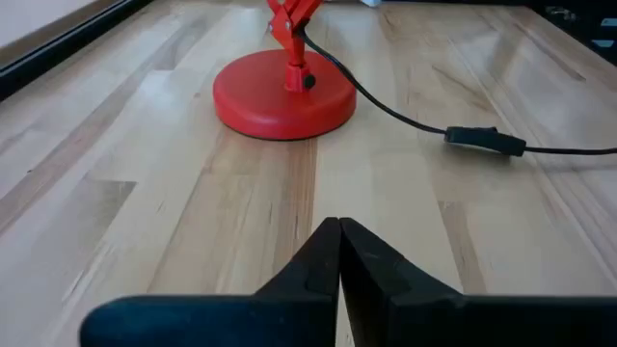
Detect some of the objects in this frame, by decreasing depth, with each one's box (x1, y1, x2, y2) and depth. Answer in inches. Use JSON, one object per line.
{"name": "red desk lamp", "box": [213, 0, 356, 140], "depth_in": 11.8}
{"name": "black inline cord switch", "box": [444, 126, 526, 156], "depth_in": 10.3}

